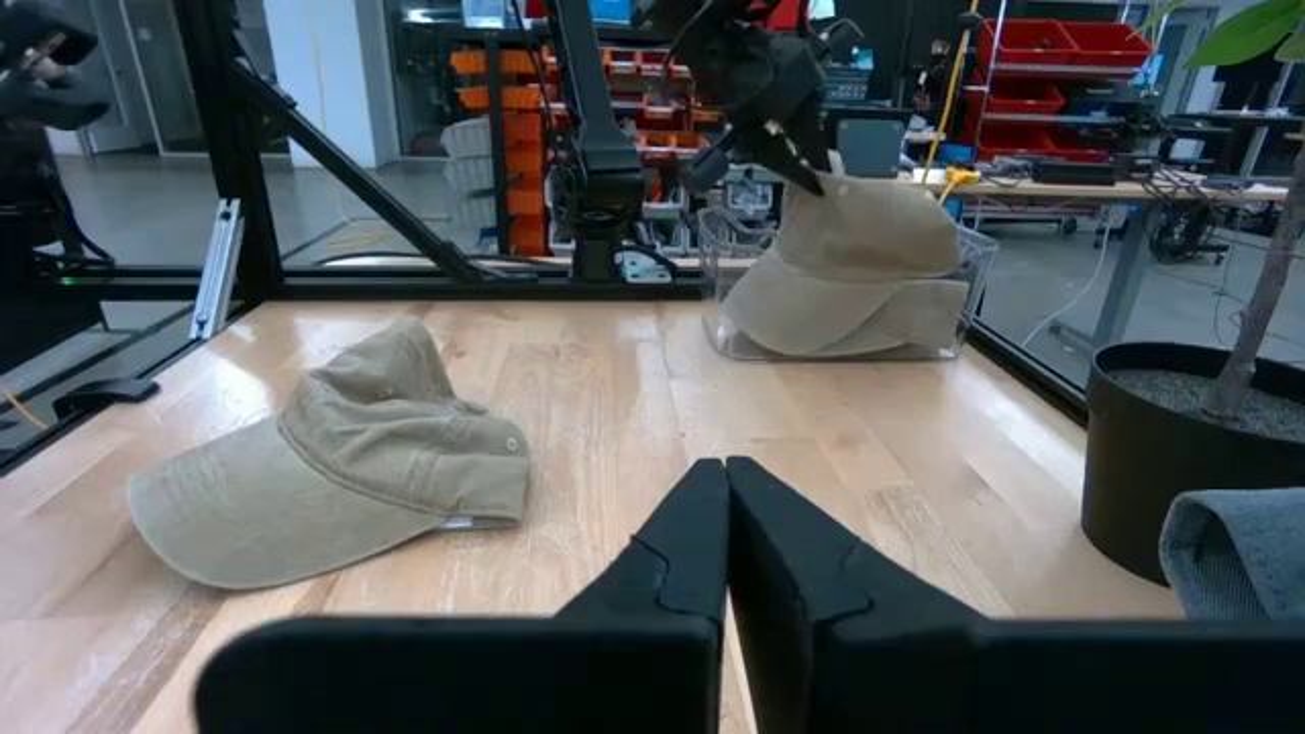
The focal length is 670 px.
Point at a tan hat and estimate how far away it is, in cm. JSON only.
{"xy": [382, 461], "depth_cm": 34.8}
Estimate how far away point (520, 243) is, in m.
2.56
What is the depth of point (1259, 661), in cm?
3.5
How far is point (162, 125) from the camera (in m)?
4.60
